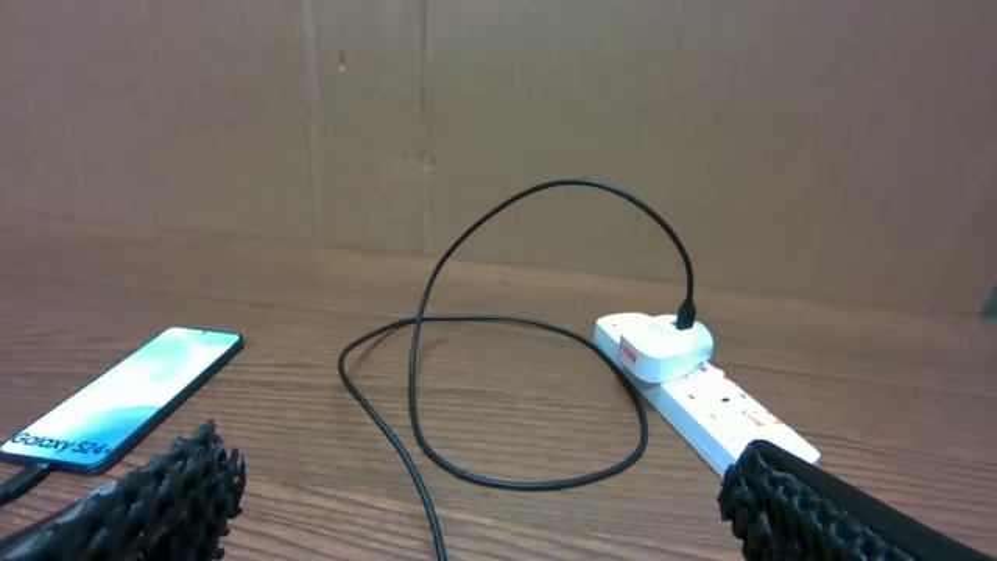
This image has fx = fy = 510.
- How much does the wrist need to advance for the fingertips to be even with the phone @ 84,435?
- 187 millimeters
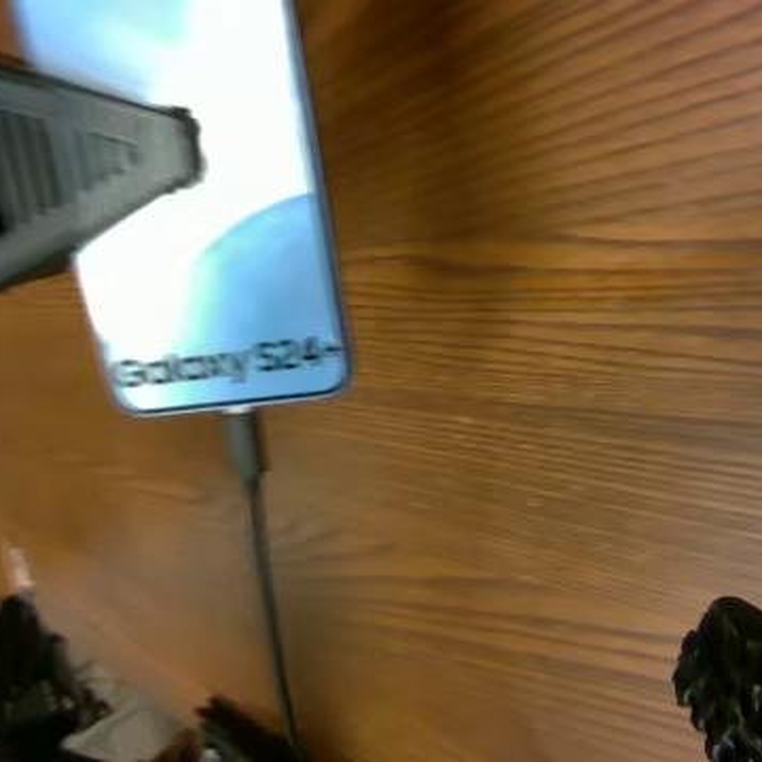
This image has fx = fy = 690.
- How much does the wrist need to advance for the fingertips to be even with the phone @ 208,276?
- 113 millimeters
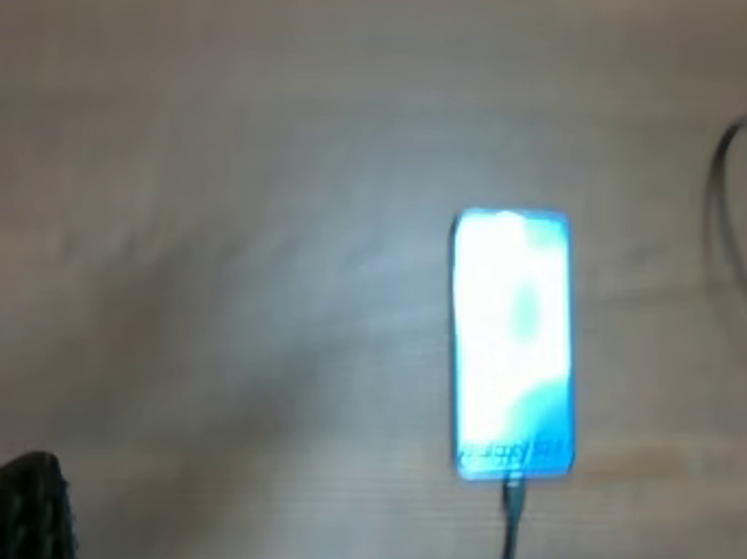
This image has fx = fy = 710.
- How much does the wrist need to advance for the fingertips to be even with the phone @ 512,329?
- 300 millimeters
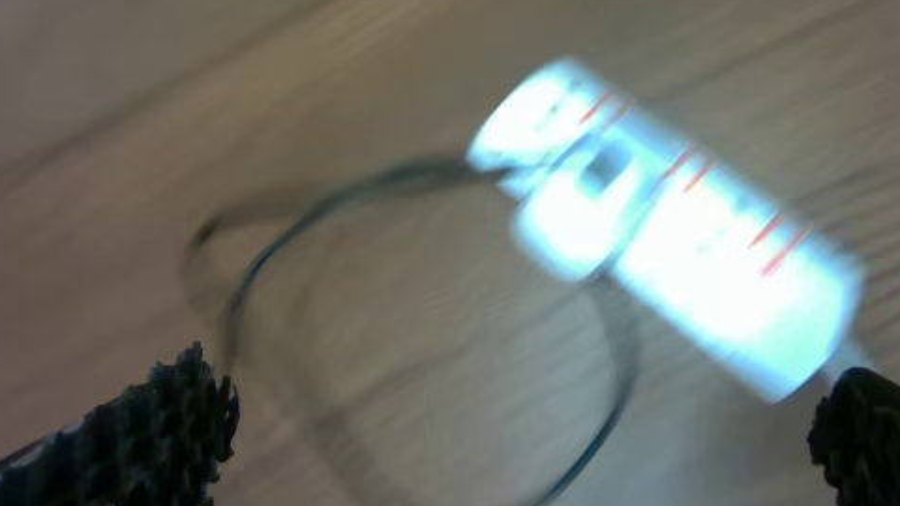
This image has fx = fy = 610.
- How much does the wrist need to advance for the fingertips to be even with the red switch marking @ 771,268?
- 168 millimeters
